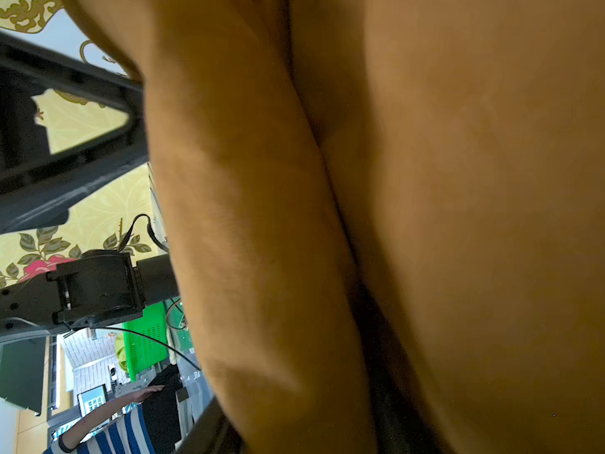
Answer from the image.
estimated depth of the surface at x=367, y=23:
6.1 cm
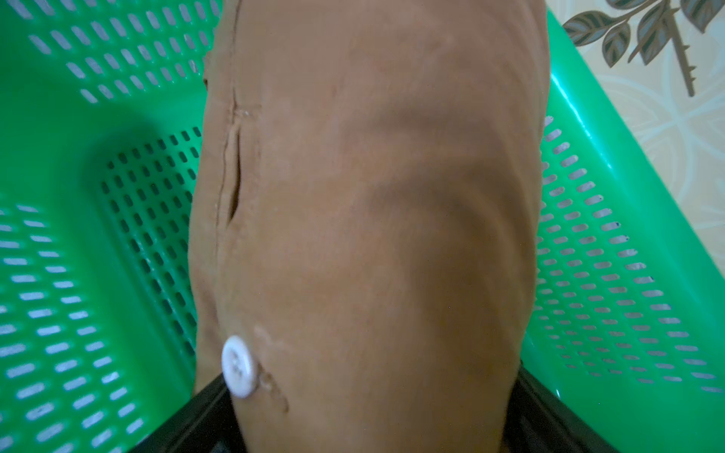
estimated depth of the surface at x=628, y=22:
23.5 cm
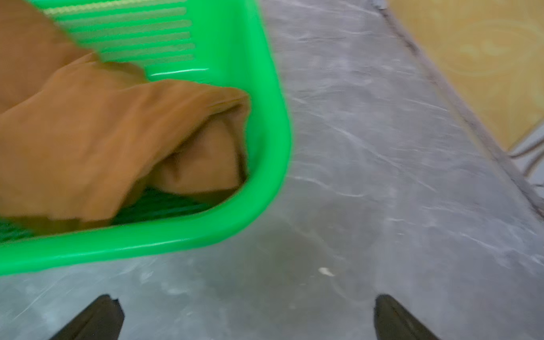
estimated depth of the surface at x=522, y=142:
32.0 cm
